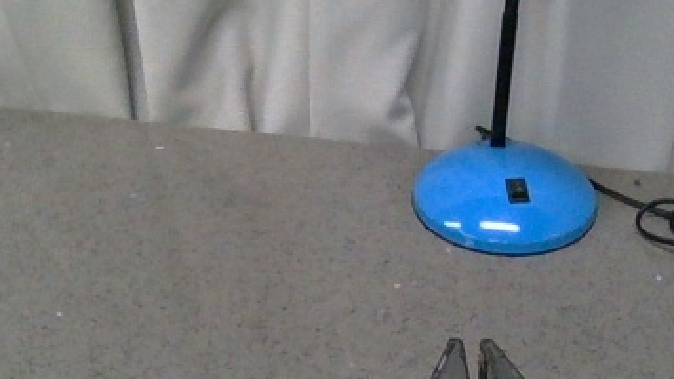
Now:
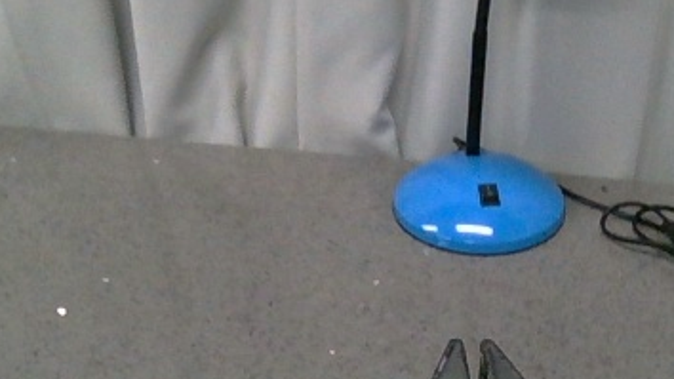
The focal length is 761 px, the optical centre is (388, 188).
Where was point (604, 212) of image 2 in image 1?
[640, 209]
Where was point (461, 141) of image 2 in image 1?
[485, 130]
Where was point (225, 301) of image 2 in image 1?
[235, 305]
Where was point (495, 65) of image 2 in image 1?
[524, 50]
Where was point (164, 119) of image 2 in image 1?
[167, 101]
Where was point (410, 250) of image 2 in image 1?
[432, 249]
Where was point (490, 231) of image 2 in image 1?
[517, 229]
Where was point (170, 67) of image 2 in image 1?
[174, 48]
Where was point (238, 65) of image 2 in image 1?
[247, 46]
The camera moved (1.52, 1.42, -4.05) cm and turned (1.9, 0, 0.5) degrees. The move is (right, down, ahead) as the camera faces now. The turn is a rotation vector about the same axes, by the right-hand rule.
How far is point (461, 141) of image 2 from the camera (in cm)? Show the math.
Same point in image 1: (485, 130)
Lens distortion: small
With the camera's turn undone = (485, 130) rotated by (-1.9, 0, -0.5) degrees = (484, 154)
Disparity in x = 484 − 461 = 23 px
Pixels from centre = 484 − 388 = 96 px
Depth = (focal length × move right − pixels from centre × move ahead) ÷ disparity = (761 × 1.52 − 96 × (-4.05)) ÷ 23 = (1156.72 − (-388.8)) ÷ 23 = 1545.52 ÷ 23 = 67.2 cm
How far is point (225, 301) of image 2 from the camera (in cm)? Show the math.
Same point in image 1: (235, 305)
Lens distortion: small
With the camera's turn undone = (235, 305) rotated by (-1.9, 0, -0.5) degrees = (235, 332)
Disparity in y = 332 − 301 = 31 px
Pixels from centre = 332 − 188 = 144 px
Depth = (focal length × move down − pixels from centre × move ahead) ÷ disparity = (761 × 1.42 − 144 × (-4.05)) ÷ 31 = (1080.62 − (-583.2)) ÷ 31 = 1663.82 ÷ 31 = 53.7 cm
